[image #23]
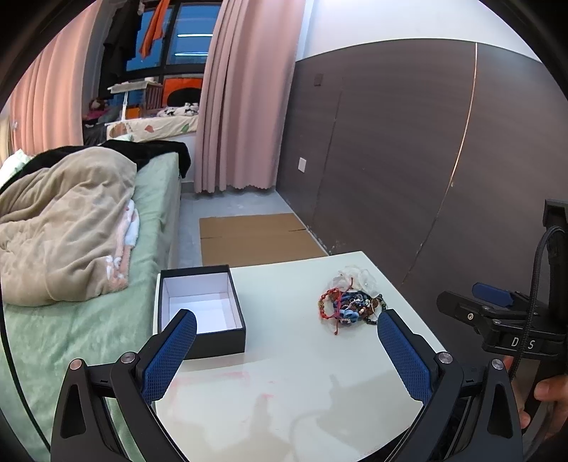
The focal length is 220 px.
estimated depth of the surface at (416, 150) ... 64 cm.
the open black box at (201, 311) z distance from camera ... 30 cm.
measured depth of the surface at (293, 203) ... 163 cm.
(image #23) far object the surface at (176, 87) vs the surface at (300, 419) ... The surface at (176, 87).
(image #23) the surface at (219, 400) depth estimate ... 20 cm.
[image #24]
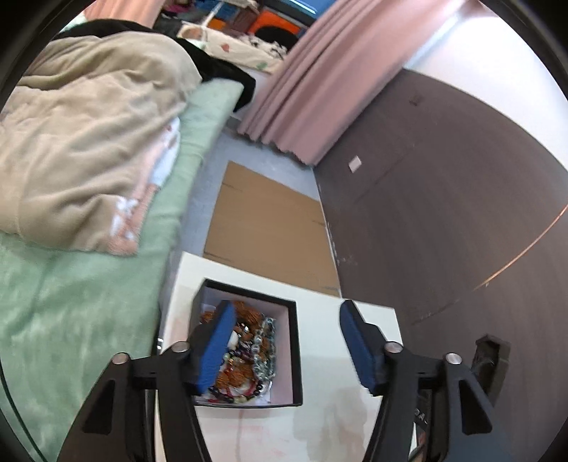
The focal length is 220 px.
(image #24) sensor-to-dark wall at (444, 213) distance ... 70 cm.
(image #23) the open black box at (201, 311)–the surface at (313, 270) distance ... 22 cm.
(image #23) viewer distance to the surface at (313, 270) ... 42 cm.
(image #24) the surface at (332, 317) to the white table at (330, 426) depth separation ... 12 cm.
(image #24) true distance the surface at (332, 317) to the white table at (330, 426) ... 18 cm.
